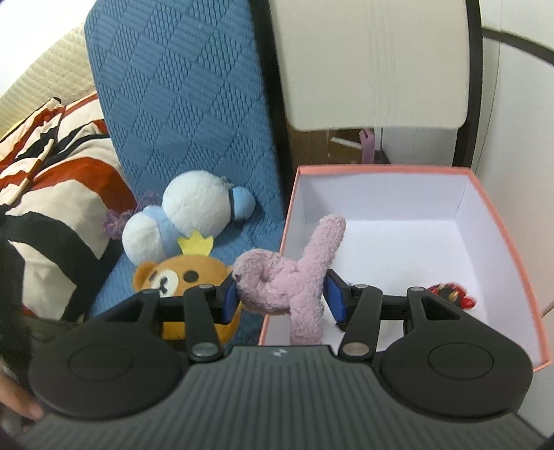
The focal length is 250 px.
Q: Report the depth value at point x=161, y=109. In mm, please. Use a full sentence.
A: From where the picture was taken, point x=161, y=109 is about 382 mm away.
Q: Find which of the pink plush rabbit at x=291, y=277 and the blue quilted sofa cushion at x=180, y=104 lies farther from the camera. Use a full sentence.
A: Of the pink plush rabbit at x=291, y=277 and the blue quilted sofa cushion at x=180, y=104, the one sitting further away is the blue quilted sofa cushion.
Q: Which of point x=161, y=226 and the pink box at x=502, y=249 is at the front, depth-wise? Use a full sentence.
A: Of the pink box at x=502, y=249 and point x=161, y=226, the one nearer the lens is the pink box at x=502, y=249.
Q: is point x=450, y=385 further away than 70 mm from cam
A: No
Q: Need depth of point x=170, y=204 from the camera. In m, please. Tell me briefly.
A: The camera sees point x=170, y=204 at a depth of 0.412 m.
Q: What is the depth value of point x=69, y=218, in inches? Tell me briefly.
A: The camera is separated from point x=69, y=218 by 15.3 in.
